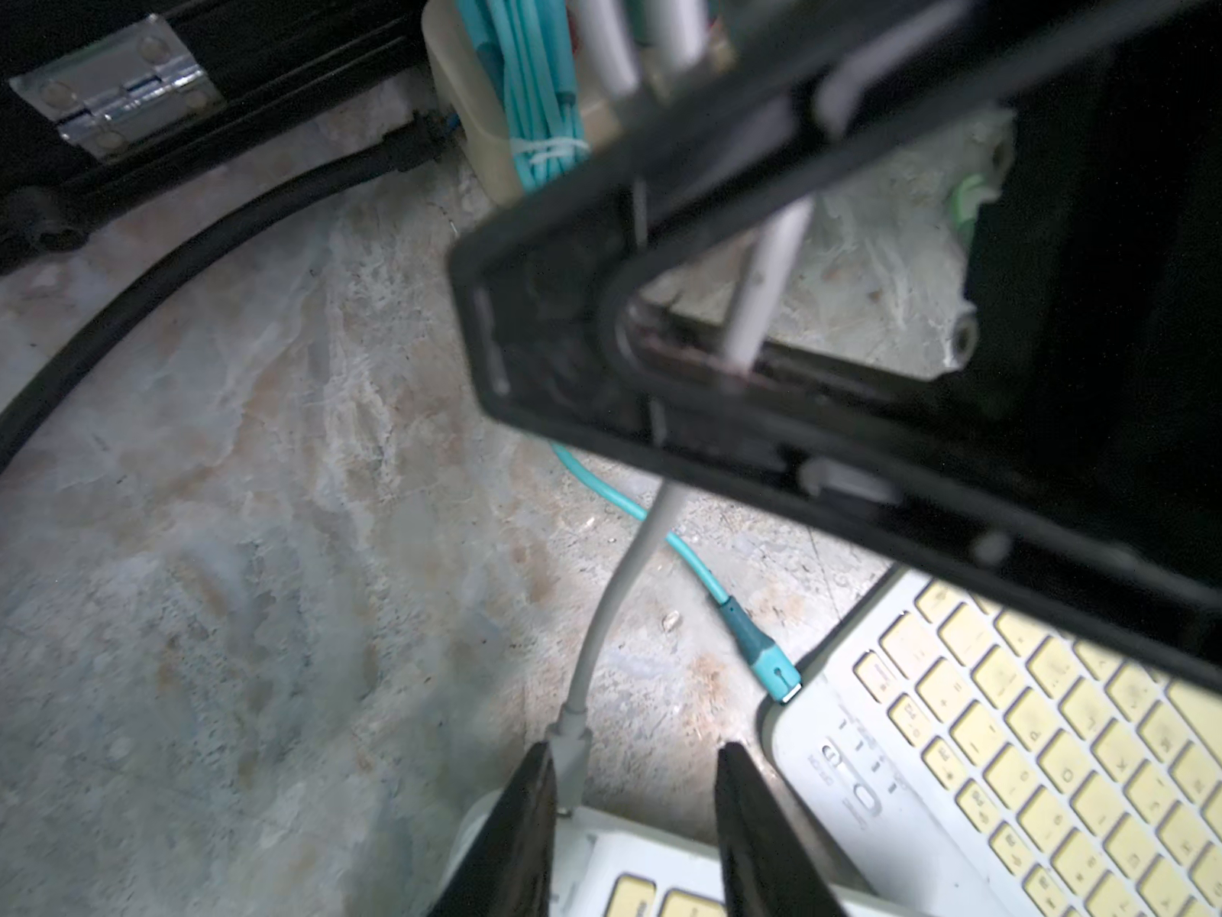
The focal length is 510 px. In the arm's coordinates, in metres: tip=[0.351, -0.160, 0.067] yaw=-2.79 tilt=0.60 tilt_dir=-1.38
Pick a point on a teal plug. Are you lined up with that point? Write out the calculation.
Teal plug: pixel (764, 667)
Where the gripper would land if lowered straight down: (613, 674)
Gap right in the picture ≈ 0.045 m
Gap up in the picture ≈ 0.001 m
Picture right, in the arm's axes = (cos(yaw), sin(yaw)) = (cos(-2.79), sin(-2.79)) = (-0.939, -0.344)
Picture up, in the arm's axes = (-sin(yaw), cos(yaw)) = (0.344, -0.939)
Move = gap right × picture right + gap up × picture up = 0.045 × (-0.939, -0.344) + 0.001 × (0.344, -0.939) = (-0.042, -0.016) m
New position = tip + move = (0.351, -0.160) + (-0.042, -0.016) = (0.309, -0.176) m
Length of the move = √((-0.042)² + (-0.016)²) = 0.045 m
Lined up (within 0.02 m)? 0.045 ≥ 0.02, so no
